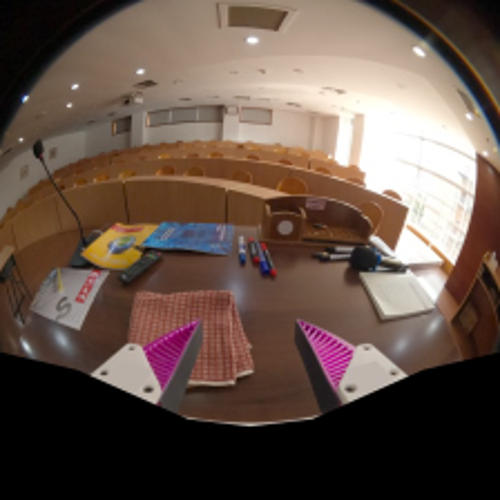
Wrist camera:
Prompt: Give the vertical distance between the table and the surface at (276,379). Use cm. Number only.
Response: 0.0

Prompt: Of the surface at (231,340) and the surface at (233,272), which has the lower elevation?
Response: surface at (233,272)

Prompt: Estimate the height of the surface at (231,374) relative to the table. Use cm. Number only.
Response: 1.8

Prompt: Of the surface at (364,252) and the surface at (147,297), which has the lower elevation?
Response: surface at (147,297)

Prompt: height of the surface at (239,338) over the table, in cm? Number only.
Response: 1.8

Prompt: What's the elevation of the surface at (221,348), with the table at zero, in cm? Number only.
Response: 2.0

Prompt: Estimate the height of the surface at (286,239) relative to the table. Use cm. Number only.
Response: 2.0

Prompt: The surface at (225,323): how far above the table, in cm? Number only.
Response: 2.0

